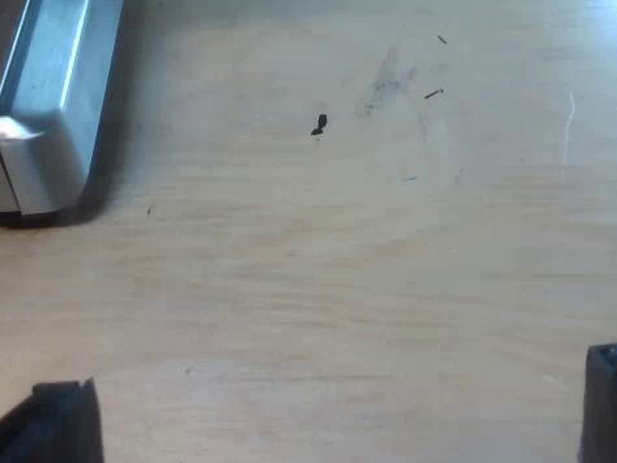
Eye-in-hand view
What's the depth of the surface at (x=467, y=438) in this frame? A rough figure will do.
28 cm, roughly.

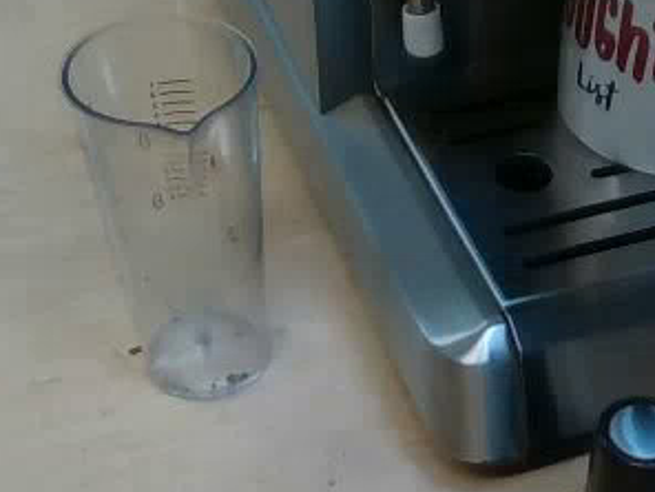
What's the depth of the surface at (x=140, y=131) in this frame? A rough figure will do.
36 cm, roughly.

